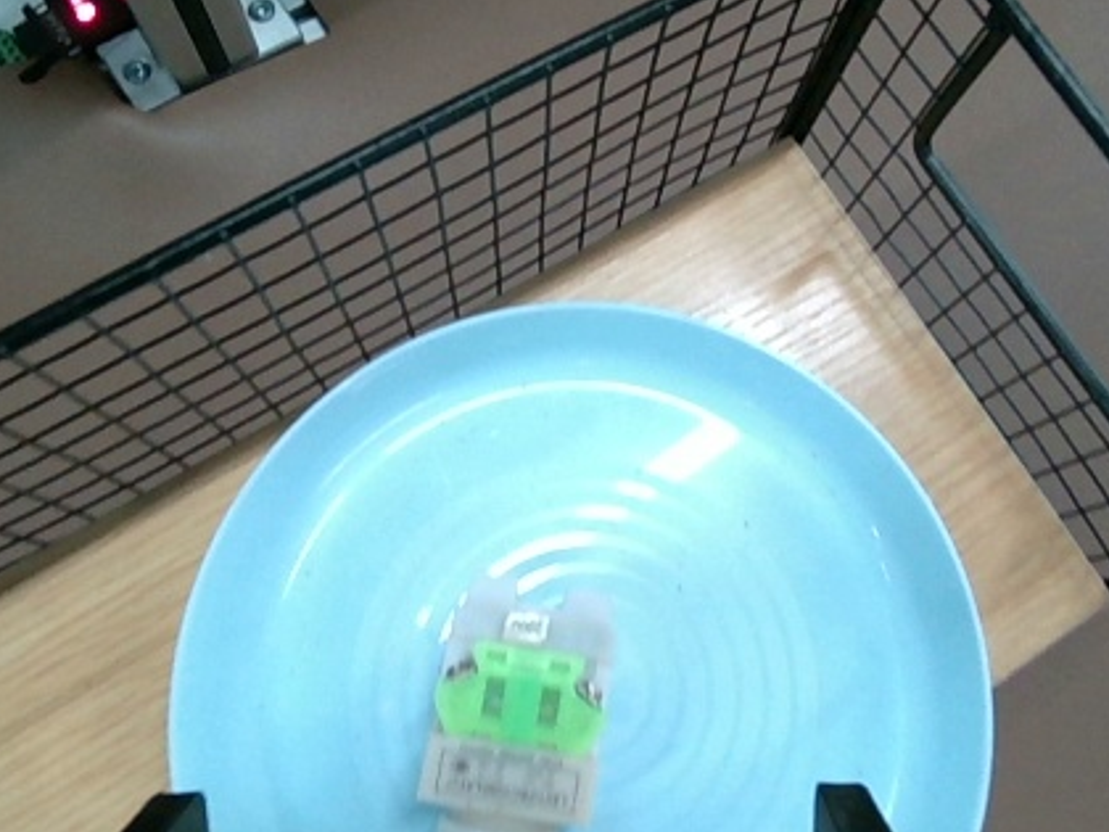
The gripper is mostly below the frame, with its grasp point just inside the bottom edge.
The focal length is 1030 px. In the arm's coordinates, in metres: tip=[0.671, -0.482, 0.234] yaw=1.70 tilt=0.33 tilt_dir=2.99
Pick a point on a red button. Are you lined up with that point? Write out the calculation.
Red button: pixel (505, 762)
Where the gripper would land: (513, 777)
Offset right in the image: about -0.002 m
Offset up in the image: about 0.002 m
Image right, in the arm's axes = (cos(yaw), sin(yaw)) = (cos(1.70), sin(1.70)) = (-0.129, 0.992)
Image up, in the arm's axes = (-sin(yaw), cos(yaw)) = (-0.992, -0.129)
Move = offset right * image right + offset up * image up = -0.002 * (-0.129, 0.992) + 0.002 * (-0.992, -0.129) = (-0.002, -0.002) m
New position = tip + move = (0.671, -0.482) + (-0.002, -0.002) = (0.669, -0.484) m
Distance to move = sqrt((-0.002)^2 + (-0.002)^2) = 0.003 m
Lined up (within 0.02 m)? 0.003 < 0.02, so yes
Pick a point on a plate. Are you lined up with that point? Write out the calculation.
Plate: pixel (788, 545)
Where the gripper would land: (513, 777)
Offset right in the image: about 0.070 m
Offset up in the image: about 0.050 m
Image right, in the arm's axes = (cos(yaw), sin(yaw)) = (cos(1.70), sin(1.70)) = (-0.129, 0.992)
Image up, in the arm's axes = (-sin(yaw), cos(yaw)) = (-0.992, -0.129)
Move = offset right * image right + offset up * image up = 0.070 * (-0.129, 0.992) + 0.050 * (-0.992, -0.129) = (-0.059, 0.063) m
New position = tip + move = (0.671, -0.482) + (-0.059, 0.063) = (0.612, -0.419) m
Distance to move = sqrt((-0.059)^2 + 0.063^2) = 0.086 m
Lined up (within 0.02 m)? 0.086 >= 0.02, so no
